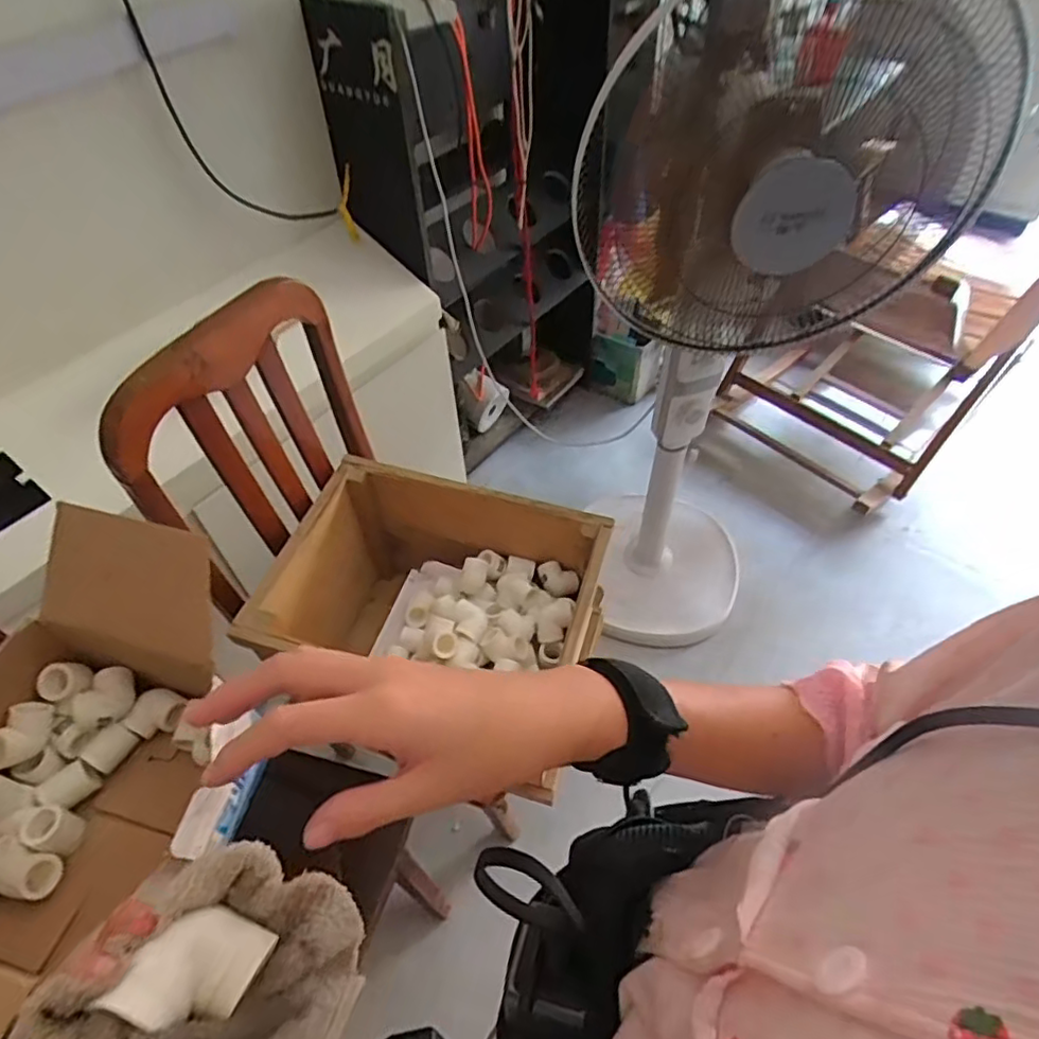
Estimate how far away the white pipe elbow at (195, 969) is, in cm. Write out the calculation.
Endpoints: (90, 1009), (278, 937)
Real size: about 7.8 cm
Size in pixels = sqrt((278 - 90)^2 + (1009 - 937)^2) = 201 px
Focal length: about 650 px
Depth = focal length * real size / size in pixels = 650 * 7.8 / 201 = 25.2 cm
